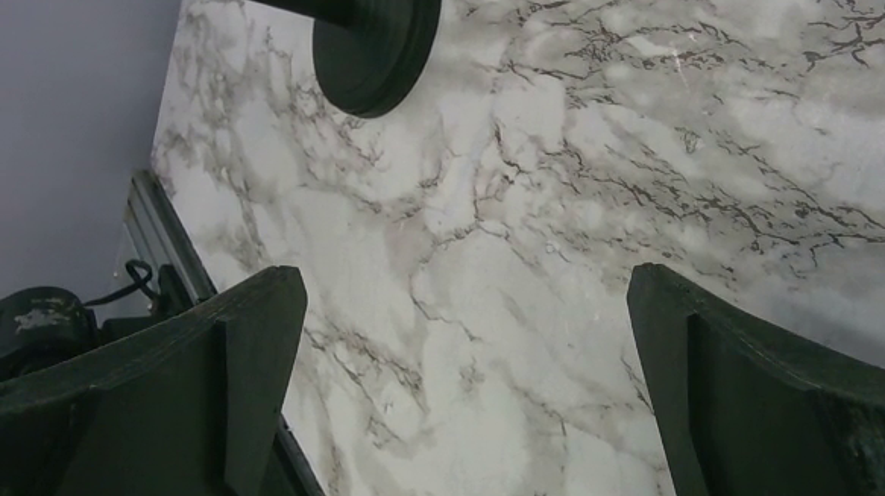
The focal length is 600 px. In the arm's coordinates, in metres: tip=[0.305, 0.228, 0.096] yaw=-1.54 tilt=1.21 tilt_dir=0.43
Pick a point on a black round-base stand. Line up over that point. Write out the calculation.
Black round-base stand: pixel (375, 6)
Going straight down, the gripper lands at: (644, 282)
Error right in the image: about -0.138 m
Error up in the image: about 0.147 m
Image right, in the arm's axes = (cos(yaw), sin(yaw)) = (cos(-1.54), sin(-1.54)) = (0.031, -1.000)
Image up, in the arm's axes = (-sin(yaw), cos(yaw)) = (1.000, 0.031)
Move = error right * image right + error up * image up = -0.138 * (0.031, -1.000) + 0.147 * (1.000, 0.031) = (0.143, 0.143) m
New position = tip + move = (0.305, 0.228) + (0.143, 0.143) = (0.448, 0.371) m
Distance to move = sqrt(0.143^2 + 0.143^2) = 0.202 m
Lined up before the move (within 0.02 m)? 0.202 >= 0.02, so no
